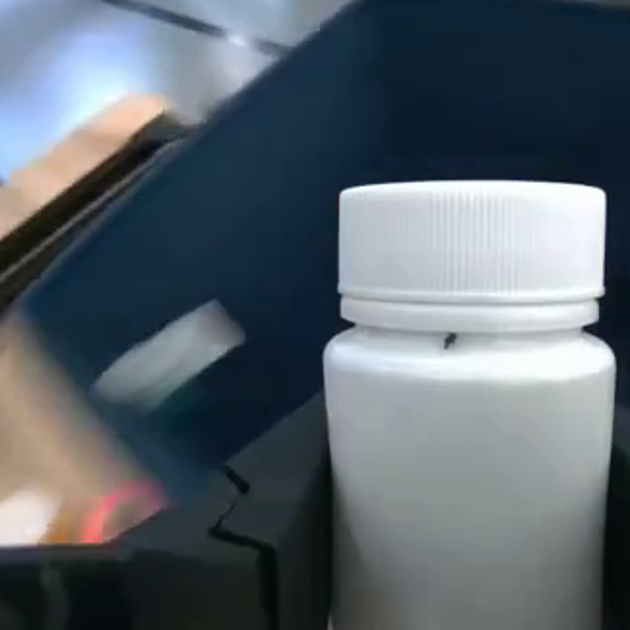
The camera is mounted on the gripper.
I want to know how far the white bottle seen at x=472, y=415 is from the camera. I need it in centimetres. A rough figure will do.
7 cm
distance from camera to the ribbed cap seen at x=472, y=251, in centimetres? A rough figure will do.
7 cm
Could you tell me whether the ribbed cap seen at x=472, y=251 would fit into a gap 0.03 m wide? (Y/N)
Y
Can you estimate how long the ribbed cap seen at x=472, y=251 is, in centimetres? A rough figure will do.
3 cm
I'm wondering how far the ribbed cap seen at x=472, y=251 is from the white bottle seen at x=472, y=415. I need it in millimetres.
19 mm
